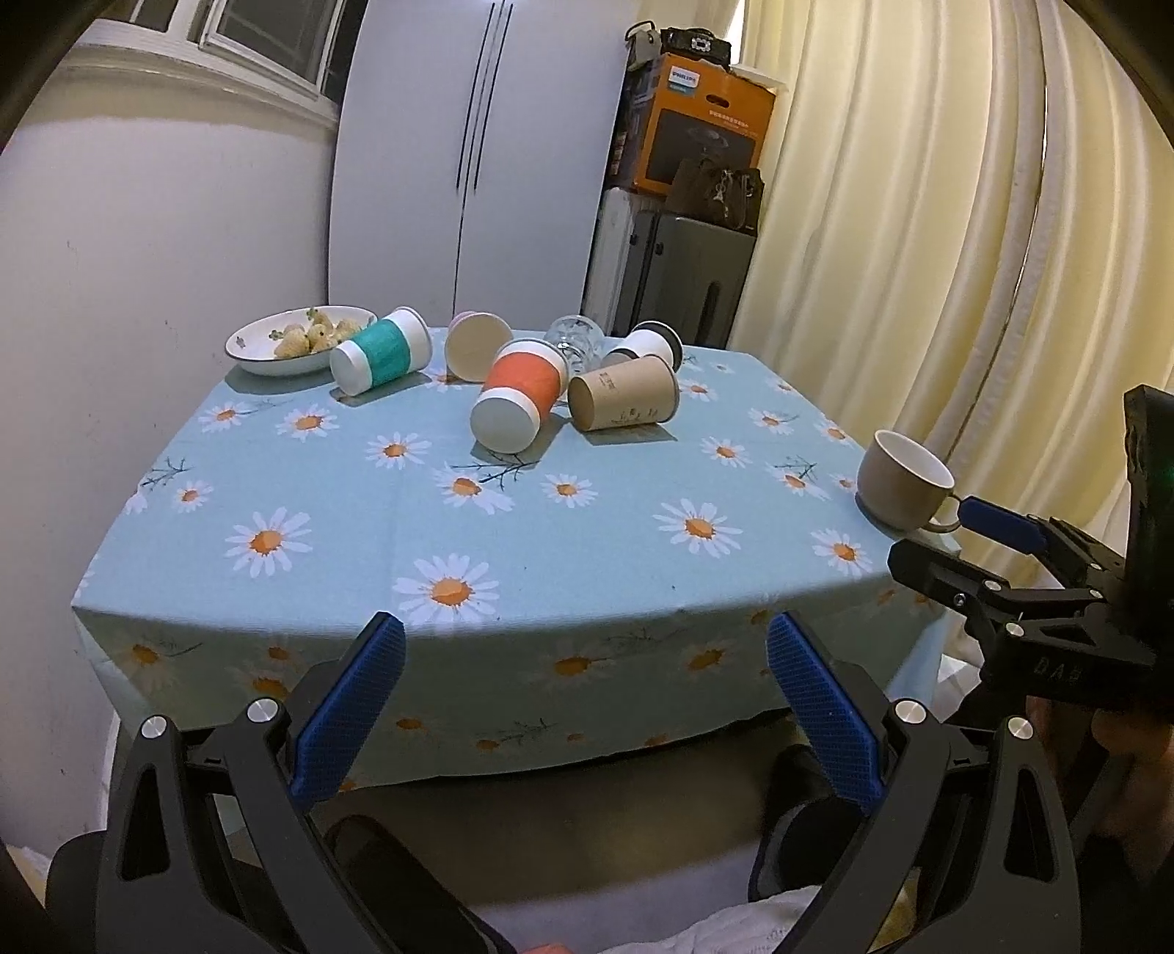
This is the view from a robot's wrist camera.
If this image were projected onto a thin translucent screen, which side of the tan mug located at <902, 485> would the brown cup located at <633, 392> seem to be on, right or left, to someone standing beside the projector? Answer: left
If a bug swapped left and right in a detector, which object would it wrongly call the right one, the tan mug located at <902, 485> or the brown cup located at <633, 392>? Answer: the brown cup
Does the part of the bowl located at <250, 346> lie within pixel columns width / 2 to width? Answer: no
Suppose the lens faces north horizontally: is the bowl located at <250, 346> more to the west or east of the image centre? Answer: west
